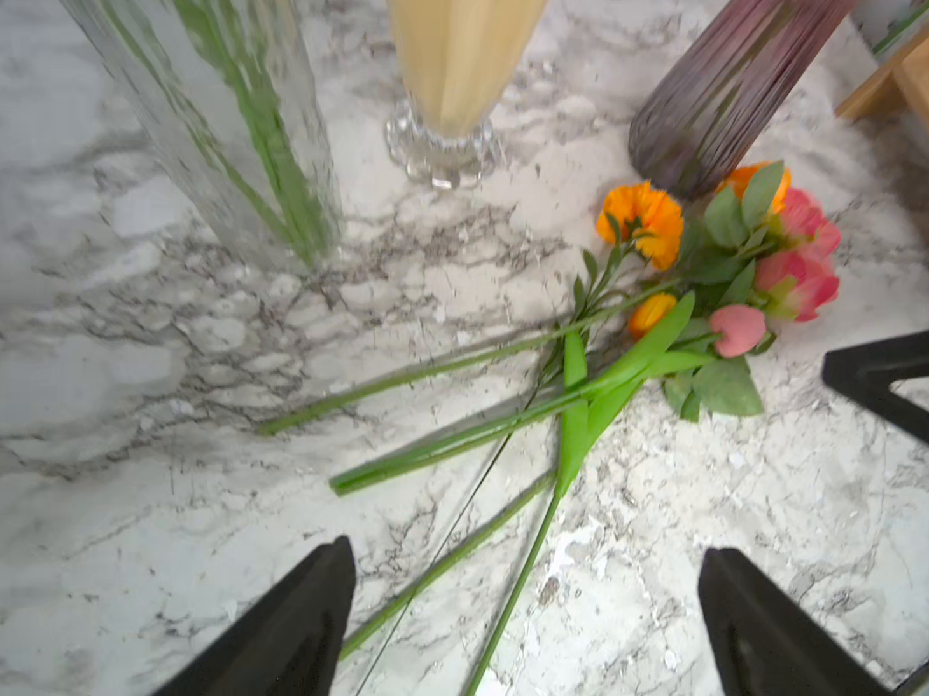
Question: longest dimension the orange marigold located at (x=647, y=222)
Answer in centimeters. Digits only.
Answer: 7.1

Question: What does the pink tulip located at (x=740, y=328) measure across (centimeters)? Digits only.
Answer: 3.7

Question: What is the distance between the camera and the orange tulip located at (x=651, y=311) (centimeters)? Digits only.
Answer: 33.9

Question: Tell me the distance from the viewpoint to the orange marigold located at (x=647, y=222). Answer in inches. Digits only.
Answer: 13.8

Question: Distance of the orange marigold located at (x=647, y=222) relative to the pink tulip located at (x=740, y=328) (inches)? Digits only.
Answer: 4.2

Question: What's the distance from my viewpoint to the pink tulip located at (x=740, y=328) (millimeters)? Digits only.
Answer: 329

